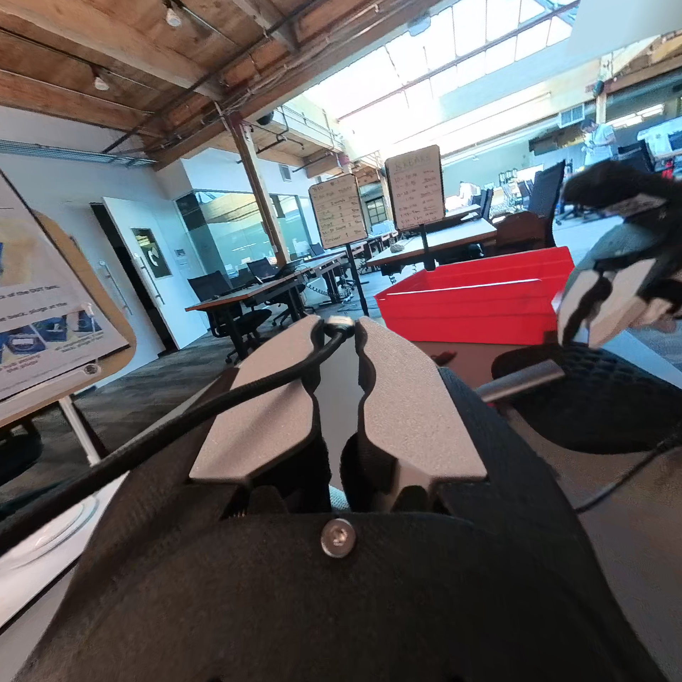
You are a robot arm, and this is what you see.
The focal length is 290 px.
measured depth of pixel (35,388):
1ft.
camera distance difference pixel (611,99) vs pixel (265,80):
3ft.
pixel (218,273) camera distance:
10ft.
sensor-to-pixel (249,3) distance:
9ft.
